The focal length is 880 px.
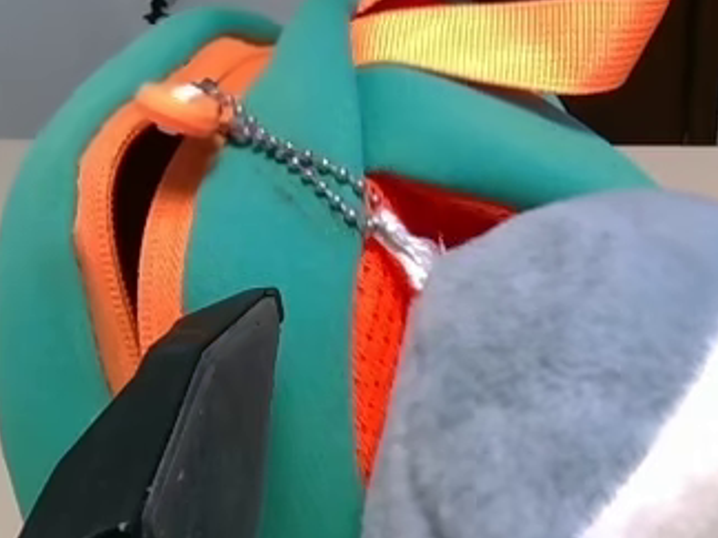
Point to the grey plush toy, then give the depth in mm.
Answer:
(535, 430), 107 mm

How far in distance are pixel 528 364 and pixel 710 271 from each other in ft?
0.095

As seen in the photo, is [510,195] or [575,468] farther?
[510,195]

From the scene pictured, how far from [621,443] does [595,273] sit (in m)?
0.026

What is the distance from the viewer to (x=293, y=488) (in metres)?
0.149

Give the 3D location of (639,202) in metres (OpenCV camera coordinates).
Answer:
(0.043, -0.010, 0.131)

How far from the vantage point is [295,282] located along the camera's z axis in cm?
15.7

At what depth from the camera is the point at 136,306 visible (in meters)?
0.167

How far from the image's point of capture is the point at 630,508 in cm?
9.6

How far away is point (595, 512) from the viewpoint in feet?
0.315

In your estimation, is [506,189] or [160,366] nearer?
[160,366]

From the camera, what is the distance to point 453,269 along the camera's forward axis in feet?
0.453

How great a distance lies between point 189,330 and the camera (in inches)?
4.25

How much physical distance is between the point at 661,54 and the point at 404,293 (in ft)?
7.265

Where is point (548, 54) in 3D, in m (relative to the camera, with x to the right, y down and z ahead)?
(0.041, -0.047, 0.187)

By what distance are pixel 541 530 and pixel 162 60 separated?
15.0 centimetres

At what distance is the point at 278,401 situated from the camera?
6.00 inches

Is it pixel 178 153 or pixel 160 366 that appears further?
pixel 178 153

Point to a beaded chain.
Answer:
(304,162)
